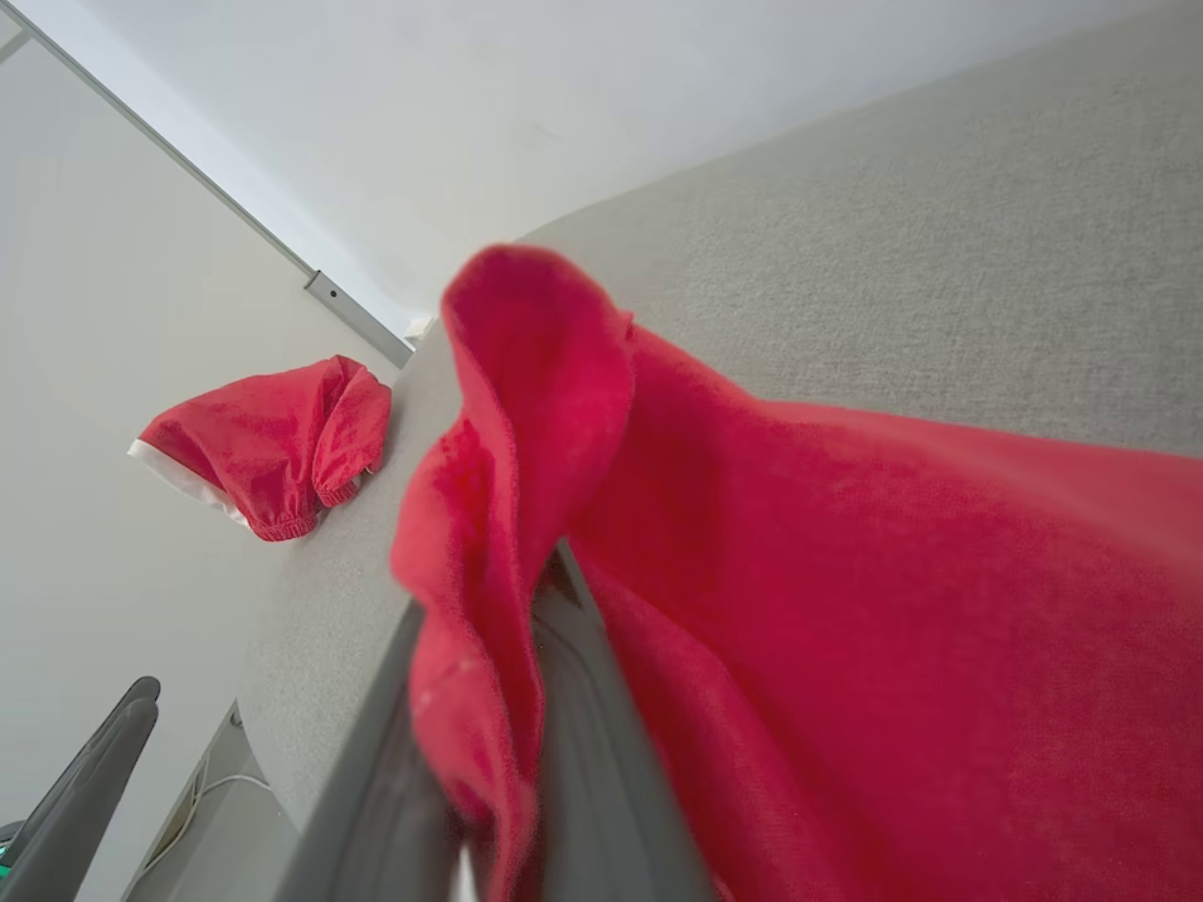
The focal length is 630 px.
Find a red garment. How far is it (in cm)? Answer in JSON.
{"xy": [275, 437], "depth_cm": 47.3}
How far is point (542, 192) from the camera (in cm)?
66.7
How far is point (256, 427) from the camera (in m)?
0.47
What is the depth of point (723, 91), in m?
0.49
